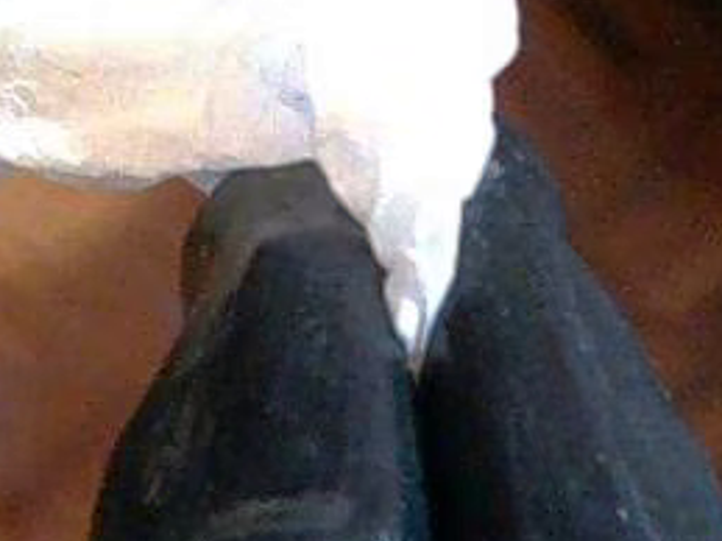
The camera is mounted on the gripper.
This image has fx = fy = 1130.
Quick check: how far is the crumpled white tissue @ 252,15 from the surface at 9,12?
Around 2.4 cm, point to point.
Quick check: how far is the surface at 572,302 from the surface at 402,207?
Around 1.2 cm, point to point.
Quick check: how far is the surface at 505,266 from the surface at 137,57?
Around 3.7 cm, point to point.
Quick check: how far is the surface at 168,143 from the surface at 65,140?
Around 1.1 cm, point to point.
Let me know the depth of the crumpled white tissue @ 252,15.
The crumpled white tissue @ 252,15 sits about 8.1 cm away.
